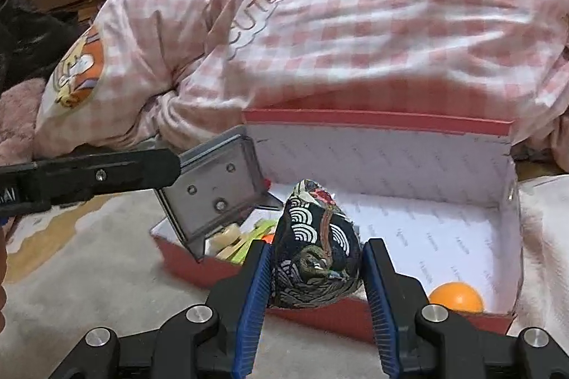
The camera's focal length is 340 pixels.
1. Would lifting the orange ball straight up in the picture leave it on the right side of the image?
yes
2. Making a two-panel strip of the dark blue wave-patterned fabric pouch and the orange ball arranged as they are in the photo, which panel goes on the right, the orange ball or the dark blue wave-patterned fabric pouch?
the orange ball
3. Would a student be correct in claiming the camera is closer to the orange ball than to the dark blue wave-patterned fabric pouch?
no
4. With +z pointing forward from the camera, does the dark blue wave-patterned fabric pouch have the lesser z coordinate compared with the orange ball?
yes
